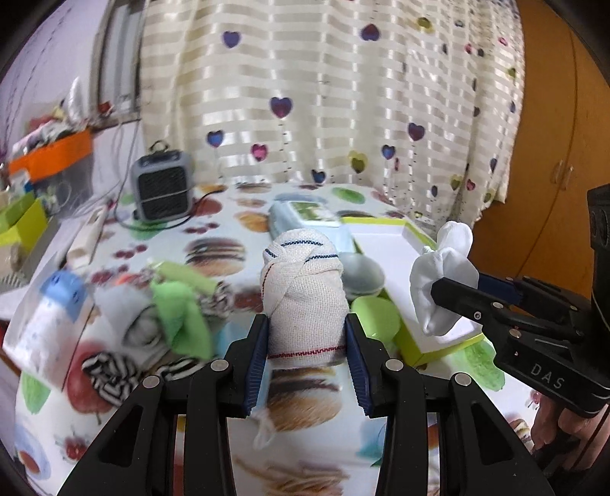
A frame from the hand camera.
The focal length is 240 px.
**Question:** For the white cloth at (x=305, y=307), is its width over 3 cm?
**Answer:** Yes

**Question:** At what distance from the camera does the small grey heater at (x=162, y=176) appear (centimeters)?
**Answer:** 33.3 cm

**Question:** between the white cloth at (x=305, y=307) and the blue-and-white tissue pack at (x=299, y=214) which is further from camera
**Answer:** The blue-and-white tissue pack

